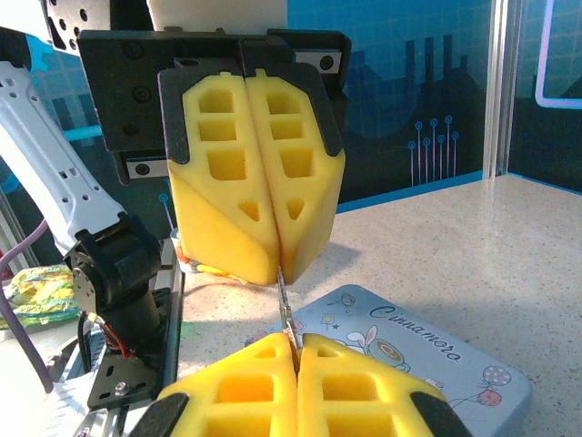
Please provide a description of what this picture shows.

Two yellow-fingered robot grippers meet at a thin metallic object above a speckled tabletop, with a light blue Cinnamoroll case lying behind them and a dark blue patterned wall in the background.

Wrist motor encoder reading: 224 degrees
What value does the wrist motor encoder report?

The wrist motor encoder reports 224 degrees.

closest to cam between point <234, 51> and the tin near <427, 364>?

point <234, 51>

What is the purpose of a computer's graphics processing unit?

A graphics processing unit performs many calculations in parallel, chiefly to render images and video.

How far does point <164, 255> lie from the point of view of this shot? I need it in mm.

about 653 mm

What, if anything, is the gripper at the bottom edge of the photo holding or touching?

A thin, pointed metallic object

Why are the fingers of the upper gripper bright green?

The fingers of the upper gripper are not green; they are yellow with black sections.

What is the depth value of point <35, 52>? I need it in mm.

about 562 mm

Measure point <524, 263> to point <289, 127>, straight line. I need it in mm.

about 481 mm

